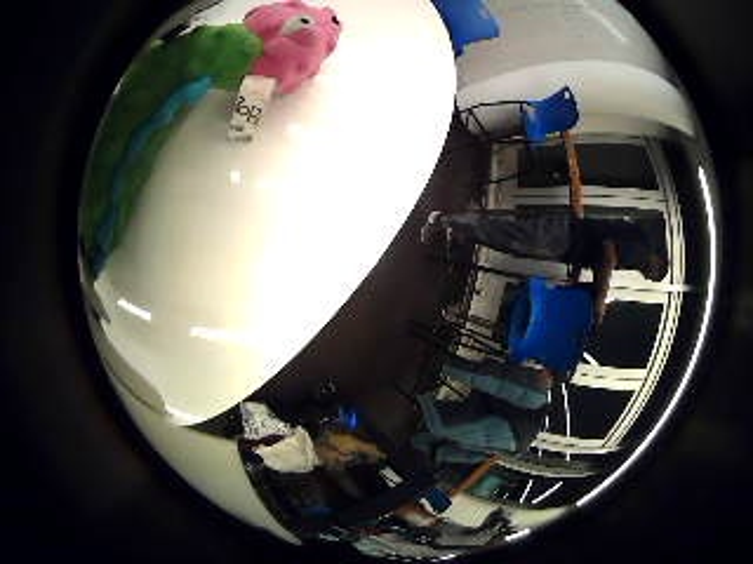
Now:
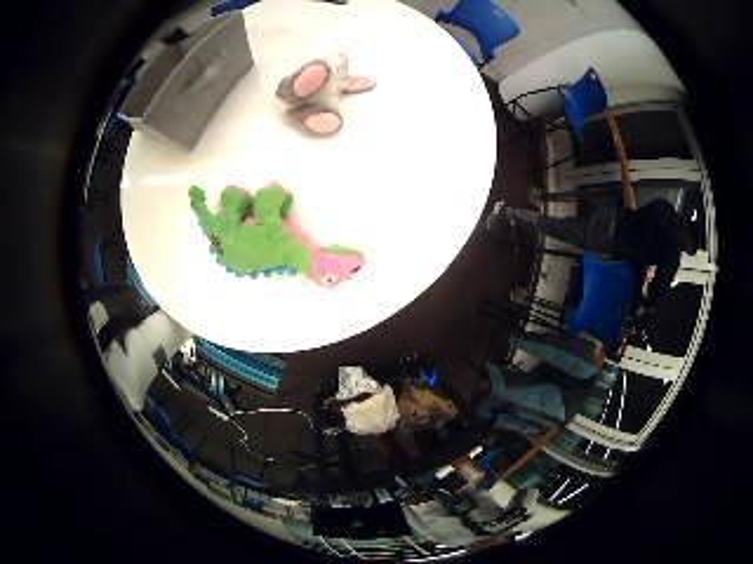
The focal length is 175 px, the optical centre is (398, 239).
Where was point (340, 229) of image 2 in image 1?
out of view
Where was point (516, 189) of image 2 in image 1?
[453, 201]
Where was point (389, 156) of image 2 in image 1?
out of view
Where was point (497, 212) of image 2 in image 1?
[432, 221]
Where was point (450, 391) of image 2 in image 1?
[375, 432]
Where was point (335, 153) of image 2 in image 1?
out of view
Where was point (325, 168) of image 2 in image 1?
out of view
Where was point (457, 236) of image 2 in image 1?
[337, 264]
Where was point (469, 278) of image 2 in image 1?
[396, 296]
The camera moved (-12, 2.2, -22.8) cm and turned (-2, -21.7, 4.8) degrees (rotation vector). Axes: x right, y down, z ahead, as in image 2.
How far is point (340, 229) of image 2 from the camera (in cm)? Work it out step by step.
Same point in image 1: out of view, so can't triangulate
Depth by eye: about 27.7 cm
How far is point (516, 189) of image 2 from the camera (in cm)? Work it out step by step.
Same point in image 1: (453, 201)
Lens distortion: too large to triangulate
Depth by eye: about 156.0 cm
